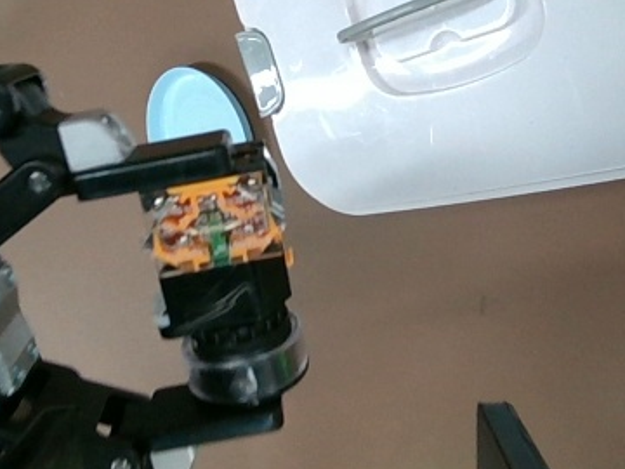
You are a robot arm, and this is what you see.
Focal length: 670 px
Along the viewing direction, how far away is the surface at (150, 462)? Round it. -> 18 cm.
Along the viewing direction, how far away is the surface at (68, 221)? Round it. -> 110 cm.
Along the viewing direction, how far away is the surface at (587, 323)? Round it. -> 56 cm.
Along the viewing direction, how far away is the surface at (455, 376)? Round it. -> 68 cm.
Along the viewing direction, how far away is the surface at (228, 160)? Round it. -> 15 cm.
